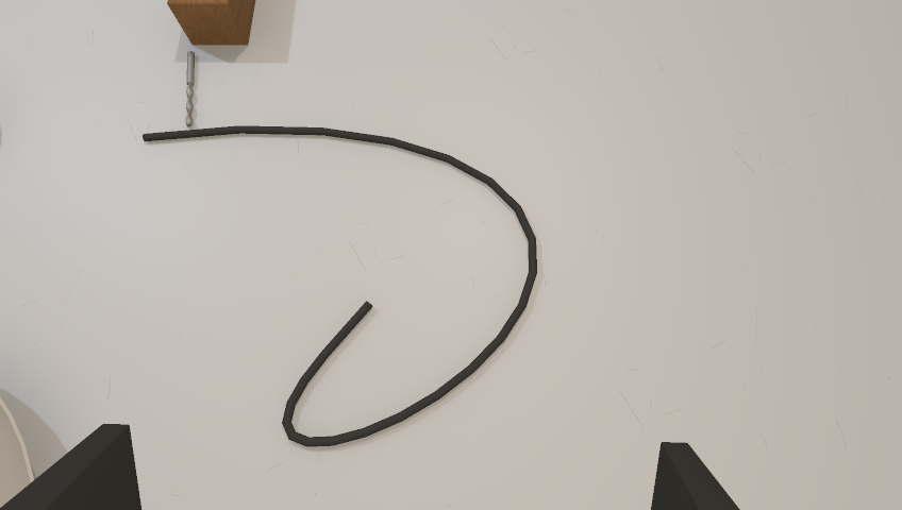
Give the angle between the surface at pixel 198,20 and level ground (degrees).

Approximately 90 degrees

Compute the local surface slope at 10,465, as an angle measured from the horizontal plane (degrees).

Approximately 29 degrees

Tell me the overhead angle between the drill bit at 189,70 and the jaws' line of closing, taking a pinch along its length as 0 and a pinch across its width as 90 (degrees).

Approximately 80 degrees

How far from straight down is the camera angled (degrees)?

Approximately 21 degrees

